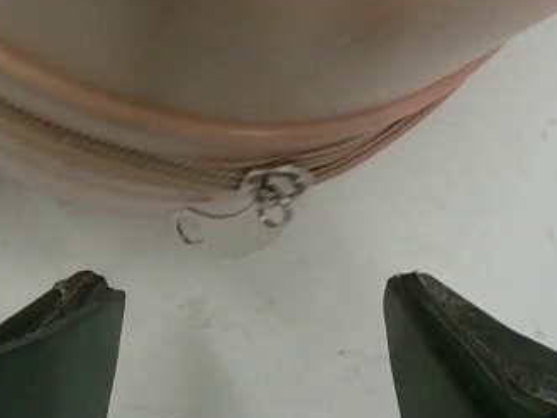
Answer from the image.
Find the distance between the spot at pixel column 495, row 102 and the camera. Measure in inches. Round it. Around 12 in
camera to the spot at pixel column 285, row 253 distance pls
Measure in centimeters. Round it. Around 27 cm
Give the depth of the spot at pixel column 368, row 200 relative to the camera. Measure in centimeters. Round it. Around 28 cm
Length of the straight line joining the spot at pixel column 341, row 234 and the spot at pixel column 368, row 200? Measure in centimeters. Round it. Around 2 cm
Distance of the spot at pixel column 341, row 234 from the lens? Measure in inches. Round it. Around 11 in
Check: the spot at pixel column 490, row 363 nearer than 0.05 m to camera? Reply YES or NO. NO
